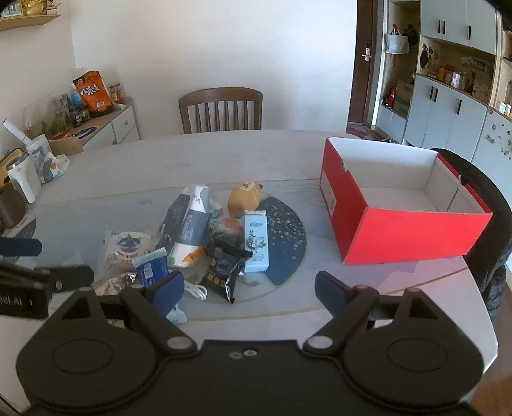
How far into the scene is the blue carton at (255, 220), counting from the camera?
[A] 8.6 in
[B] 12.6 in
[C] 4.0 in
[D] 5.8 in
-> [B] 12.6 in
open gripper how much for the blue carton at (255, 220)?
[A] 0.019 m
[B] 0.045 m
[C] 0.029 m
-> [C] 0.029 m
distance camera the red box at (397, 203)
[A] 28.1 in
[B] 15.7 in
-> [B] 15.7 in
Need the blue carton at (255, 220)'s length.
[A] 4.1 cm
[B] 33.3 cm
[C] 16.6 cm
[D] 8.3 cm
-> [D] 8.3 cm
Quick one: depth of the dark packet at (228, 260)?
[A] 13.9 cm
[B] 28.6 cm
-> [B] 28.6 cm
